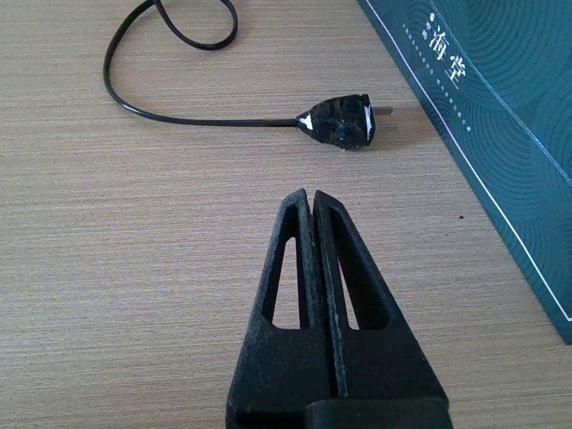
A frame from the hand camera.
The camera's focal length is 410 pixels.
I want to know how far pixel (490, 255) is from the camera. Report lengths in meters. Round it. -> 0.23 m
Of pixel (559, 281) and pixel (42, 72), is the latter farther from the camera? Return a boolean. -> True
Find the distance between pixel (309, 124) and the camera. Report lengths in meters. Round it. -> 0.23 m
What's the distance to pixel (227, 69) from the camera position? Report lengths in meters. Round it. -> 0.26 m
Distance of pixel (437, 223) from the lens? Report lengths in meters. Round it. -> 0.23 m
